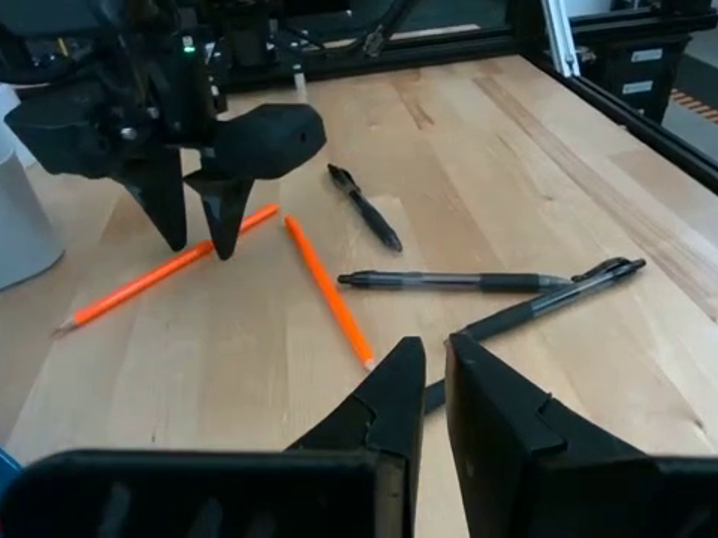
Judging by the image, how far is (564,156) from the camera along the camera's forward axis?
415 millimetres

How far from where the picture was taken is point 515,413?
0.217ft

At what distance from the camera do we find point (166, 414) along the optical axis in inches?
9.80

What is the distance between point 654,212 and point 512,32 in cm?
41.6

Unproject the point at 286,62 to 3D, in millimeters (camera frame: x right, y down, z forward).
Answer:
(-91, -261, 619)

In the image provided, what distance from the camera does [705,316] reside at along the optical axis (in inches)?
10.14

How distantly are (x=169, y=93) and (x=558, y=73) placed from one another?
1.540ft

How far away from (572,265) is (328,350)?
0.164 metres

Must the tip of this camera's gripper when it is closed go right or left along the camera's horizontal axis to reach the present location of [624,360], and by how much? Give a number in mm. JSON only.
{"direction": "right", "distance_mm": 120}

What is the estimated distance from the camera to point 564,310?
0.897 feet

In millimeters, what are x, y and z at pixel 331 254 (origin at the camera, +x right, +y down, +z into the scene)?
(-19, -10, 339)

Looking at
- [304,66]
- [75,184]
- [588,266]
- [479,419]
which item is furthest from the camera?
[304,66]

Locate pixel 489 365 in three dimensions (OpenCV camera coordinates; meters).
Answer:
(0.023, 0.017, 0.085)

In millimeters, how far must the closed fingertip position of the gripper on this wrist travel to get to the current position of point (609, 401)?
161

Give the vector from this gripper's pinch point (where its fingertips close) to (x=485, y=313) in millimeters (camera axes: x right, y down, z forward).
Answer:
(56, 6, 171)

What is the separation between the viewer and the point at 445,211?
366 mm

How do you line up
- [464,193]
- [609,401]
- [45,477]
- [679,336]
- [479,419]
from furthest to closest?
[464,193] > [679,336] > [609,401] > [479,419] > [45,477]

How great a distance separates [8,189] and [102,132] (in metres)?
0.092

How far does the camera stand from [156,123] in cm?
29.8

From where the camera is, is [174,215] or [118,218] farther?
[118,218]

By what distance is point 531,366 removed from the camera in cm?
24.5

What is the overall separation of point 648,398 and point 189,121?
295 mm

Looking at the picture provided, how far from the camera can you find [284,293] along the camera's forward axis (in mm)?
313

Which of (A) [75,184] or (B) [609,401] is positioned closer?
(B) [609,401]

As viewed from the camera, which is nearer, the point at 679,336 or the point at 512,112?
the point at 679,336

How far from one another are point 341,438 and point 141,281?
30.6cm

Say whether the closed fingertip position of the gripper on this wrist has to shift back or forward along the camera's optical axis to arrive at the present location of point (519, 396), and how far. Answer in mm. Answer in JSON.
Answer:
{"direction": "back", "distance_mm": 37}
